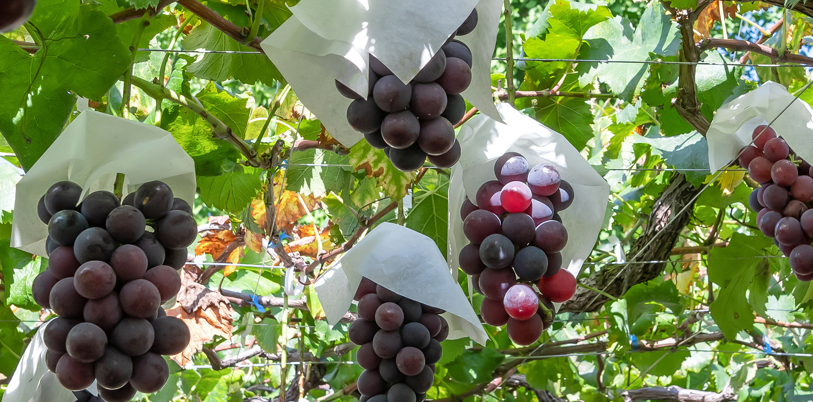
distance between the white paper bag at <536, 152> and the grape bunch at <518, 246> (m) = 0.103
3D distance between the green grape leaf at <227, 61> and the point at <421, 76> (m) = 0.509
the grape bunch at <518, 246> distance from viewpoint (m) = 0.763
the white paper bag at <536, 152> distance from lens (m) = 0.810
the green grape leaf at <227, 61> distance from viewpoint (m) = 1.126
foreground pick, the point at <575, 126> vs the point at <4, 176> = point at <4, 176>
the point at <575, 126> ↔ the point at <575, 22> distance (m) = 0.164
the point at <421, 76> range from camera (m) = 0.694
